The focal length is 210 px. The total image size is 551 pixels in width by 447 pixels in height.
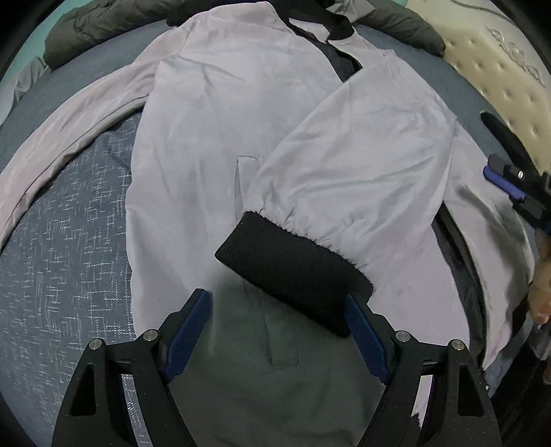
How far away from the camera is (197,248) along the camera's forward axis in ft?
0.365

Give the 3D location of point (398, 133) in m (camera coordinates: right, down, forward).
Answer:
(0.132, -0.106, 0.183)

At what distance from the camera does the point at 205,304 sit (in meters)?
0.096

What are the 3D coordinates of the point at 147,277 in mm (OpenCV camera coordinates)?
(-75, 27, 101)

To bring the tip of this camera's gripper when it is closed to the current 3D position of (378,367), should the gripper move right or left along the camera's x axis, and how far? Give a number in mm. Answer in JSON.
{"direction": "right", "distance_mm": 38}

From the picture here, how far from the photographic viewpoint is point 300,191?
0.136 meters

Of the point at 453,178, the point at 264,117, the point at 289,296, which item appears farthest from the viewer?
the point at 453,178

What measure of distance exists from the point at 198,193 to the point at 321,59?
10.57 inches

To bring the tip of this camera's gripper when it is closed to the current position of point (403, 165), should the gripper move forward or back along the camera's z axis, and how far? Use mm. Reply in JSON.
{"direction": "forward", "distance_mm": 34}

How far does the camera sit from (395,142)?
17.7 cm

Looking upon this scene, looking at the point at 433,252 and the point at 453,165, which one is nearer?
the point at 433,252

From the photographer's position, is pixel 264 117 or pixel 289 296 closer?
pixel 289 296

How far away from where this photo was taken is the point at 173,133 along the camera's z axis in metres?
0.131

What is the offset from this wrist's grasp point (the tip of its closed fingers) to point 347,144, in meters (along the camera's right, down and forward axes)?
(0.059, -0.108, 0.030)

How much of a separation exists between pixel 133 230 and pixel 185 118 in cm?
9.6

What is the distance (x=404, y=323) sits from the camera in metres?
0.114

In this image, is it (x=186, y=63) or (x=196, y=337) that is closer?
(x=196, y=337)

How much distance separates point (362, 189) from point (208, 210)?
0.109 m

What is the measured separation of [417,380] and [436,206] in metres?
0.167

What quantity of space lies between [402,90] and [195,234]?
0.344m

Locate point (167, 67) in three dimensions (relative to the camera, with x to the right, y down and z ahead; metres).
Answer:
(-0.120, -0.177, 0.151)

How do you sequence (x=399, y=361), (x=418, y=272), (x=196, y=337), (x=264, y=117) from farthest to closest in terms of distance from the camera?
1. (x=264, y=117)
2. (x=418, y=272)
3. (x=196, y=337)
4. (x=399, y=361)

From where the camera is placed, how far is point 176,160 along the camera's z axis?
0.412 feet

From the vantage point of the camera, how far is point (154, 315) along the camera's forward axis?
0.315 feet

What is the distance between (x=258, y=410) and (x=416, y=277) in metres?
0.138

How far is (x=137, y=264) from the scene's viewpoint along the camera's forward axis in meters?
0.101

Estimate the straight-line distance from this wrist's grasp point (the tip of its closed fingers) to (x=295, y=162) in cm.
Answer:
8.5
